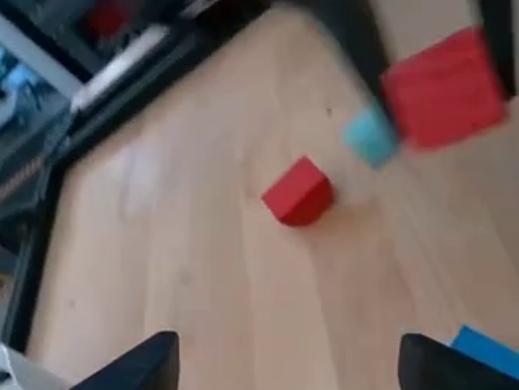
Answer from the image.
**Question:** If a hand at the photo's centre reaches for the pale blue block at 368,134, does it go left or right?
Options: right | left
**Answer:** right

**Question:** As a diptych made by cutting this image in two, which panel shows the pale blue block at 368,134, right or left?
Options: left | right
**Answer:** right

